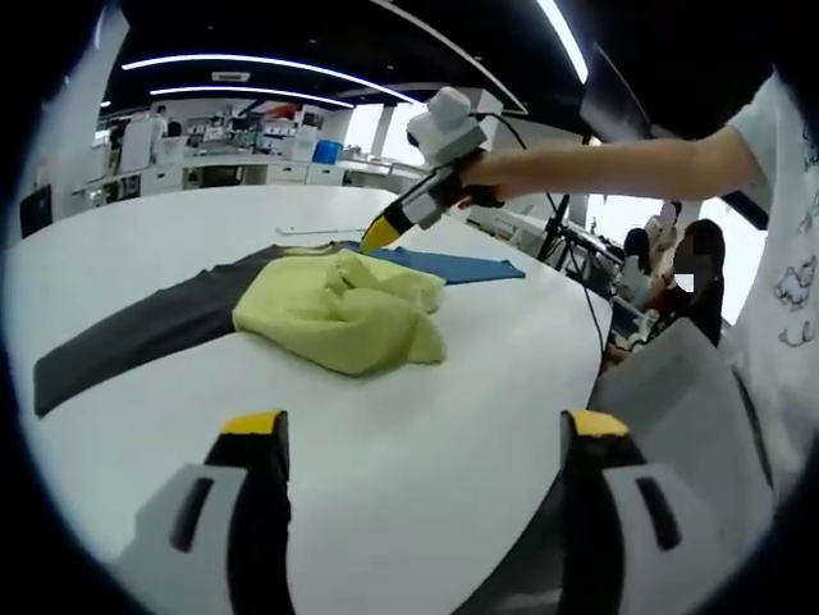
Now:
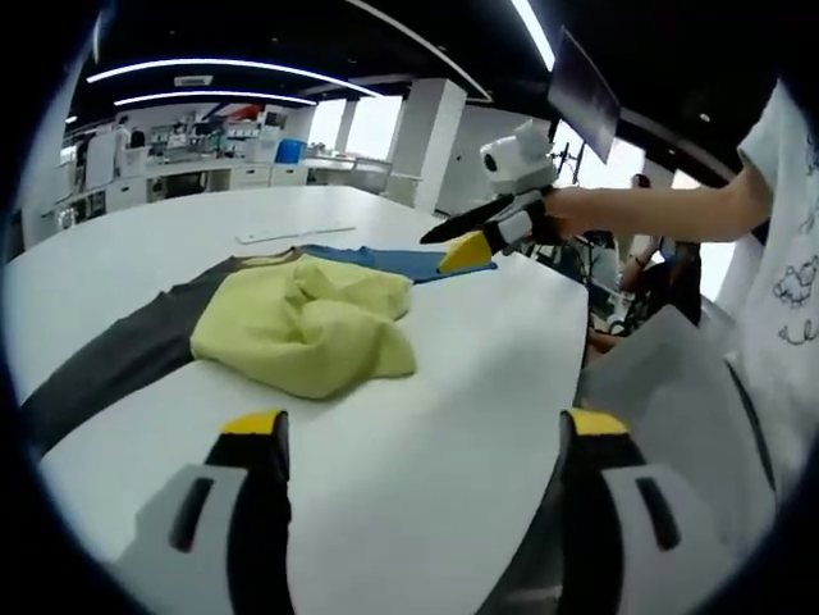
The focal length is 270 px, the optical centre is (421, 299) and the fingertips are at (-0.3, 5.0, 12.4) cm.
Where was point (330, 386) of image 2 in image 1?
[365, 364]
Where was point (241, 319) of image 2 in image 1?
[282, 300]
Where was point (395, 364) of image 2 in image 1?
[425, 352]
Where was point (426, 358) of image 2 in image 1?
[455, 349]
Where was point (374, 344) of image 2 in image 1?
[408, 331]
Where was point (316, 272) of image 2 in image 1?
[358, 263]
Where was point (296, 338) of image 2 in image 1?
[336, 319]
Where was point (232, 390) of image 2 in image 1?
[272, 361]
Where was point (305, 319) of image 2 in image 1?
[345, 304]
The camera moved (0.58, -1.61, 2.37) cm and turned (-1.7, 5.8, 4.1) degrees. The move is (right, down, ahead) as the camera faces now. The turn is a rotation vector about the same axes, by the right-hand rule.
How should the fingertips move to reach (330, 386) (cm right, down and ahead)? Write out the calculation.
Match in image 1: (365, 364)
Lens distortion: too large to triangulate
Depth ≈ 20.7 cm
Right of the camera ≈ -7.5 cm
Down from the camera ≈ 7.2 cm
From the fingertips = (right, down, depth) - fingertips = (-7.5, 7.2, 20.7) - (-0.3, 5.0, 12.4) = (-7.2, 2.2, 8.3) cm
Between the fingers? no
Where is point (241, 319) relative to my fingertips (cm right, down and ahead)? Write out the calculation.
Match in image 1: (282, 300)
Lens distortion: too large to triangulate
Depth ≈ 25.0 cm
Right of the camera ≈ -19.9 cm
Down from the camera ≈ 2.2 cm
From the fingertips = (right, down, depth) - fingertips = (-19.9, 2.2, 25.0) - (-0.3, 5.0, 12.4) = (-19.6, -2.8, 12.6) cm
Between the fingers? no
